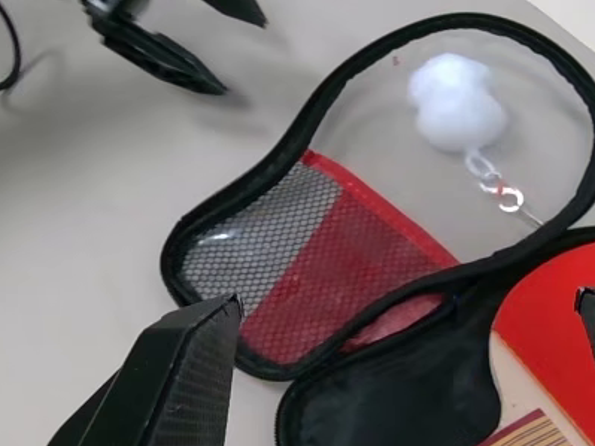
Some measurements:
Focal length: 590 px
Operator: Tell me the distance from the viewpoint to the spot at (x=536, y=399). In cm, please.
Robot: roughly 22.5 centimetres
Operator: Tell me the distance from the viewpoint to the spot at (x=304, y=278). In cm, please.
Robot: roughly 31.0 centimetres
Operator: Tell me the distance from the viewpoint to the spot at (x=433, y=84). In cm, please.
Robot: roughly 37.2 centimetres
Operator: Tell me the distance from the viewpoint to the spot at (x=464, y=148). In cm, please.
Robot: roughly 36.9 centimetres
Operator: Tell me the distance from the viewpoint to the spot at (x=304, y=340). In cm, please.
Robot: roughly 28.7 centimetres
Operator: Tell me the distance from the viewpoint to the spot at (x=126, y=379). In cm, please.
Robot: roughly 7.3 centimetres
